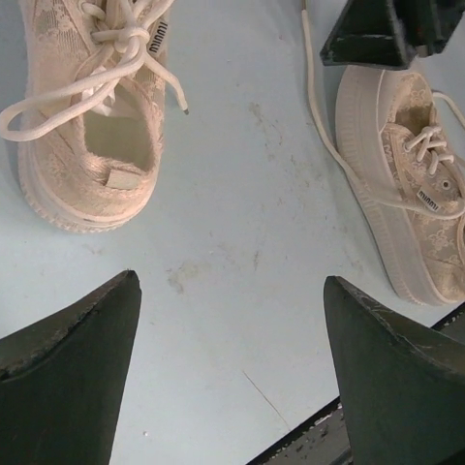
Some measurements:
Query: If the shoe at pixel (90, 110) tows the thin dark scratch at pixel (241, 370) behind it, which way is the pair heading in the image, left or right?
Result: left
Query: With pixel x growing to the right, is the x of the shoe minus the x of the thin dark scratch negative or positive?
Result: negative
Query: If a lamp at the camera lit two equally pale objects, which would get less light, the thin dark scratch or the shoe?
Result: the thin dark scratch
